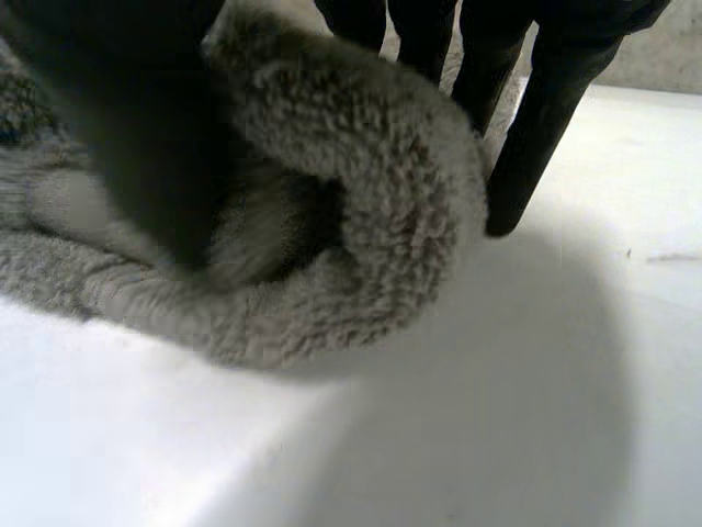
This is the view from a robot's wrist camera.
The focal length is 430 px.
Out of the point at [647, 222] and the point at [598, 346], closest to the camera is the point at [598, 346].
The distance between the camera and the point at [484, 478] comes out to 79 millimetres.
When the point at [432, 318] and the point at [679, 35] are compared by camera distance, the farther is the point at [679, 35].
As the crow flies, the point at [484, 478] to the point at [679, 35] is 630 millimetres.
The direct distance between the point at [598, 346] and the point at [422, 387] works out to 46 millimetres.
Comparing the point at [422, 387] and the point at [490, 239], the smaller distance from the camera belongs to the point at [422, 387].
